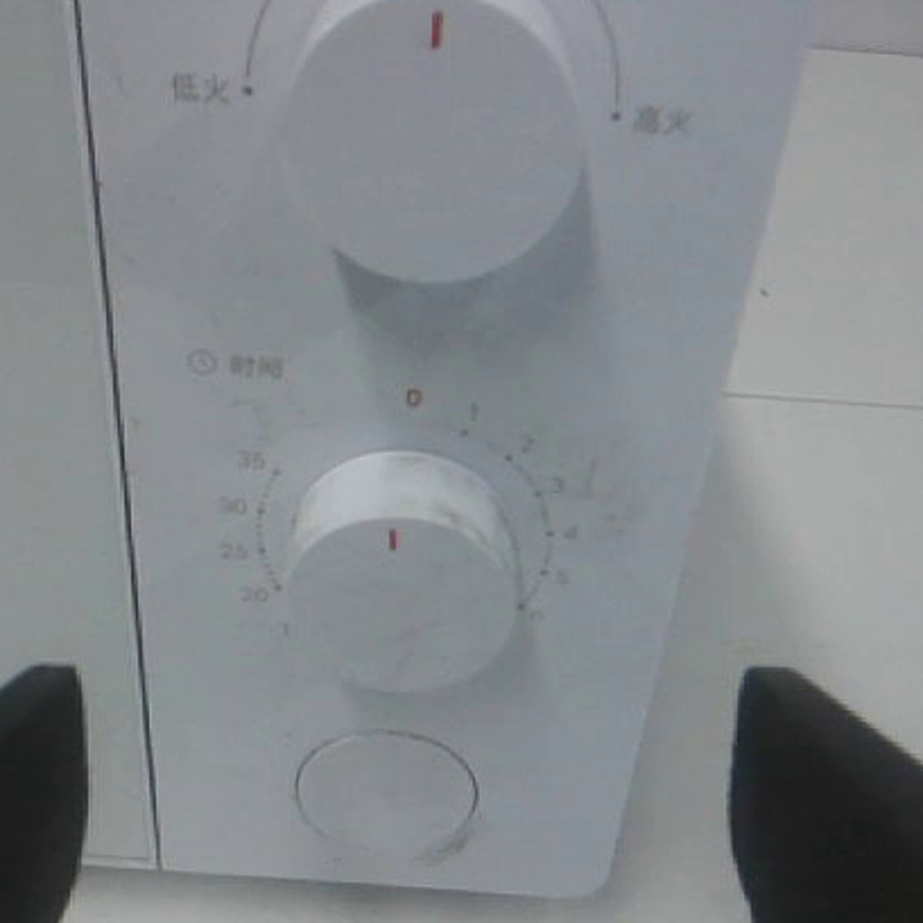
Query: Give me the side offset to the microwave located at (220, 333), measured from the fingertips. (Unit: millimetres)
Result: Left 28 millimetres
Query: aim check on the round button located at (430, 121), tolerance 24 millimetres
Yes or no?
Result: No
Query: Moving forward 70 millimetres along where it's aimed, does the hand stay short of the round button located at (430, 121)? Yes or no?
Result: No
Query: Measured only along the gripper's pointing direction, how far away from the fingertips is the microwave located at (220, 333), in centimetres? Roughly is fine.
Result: 6 centimetres
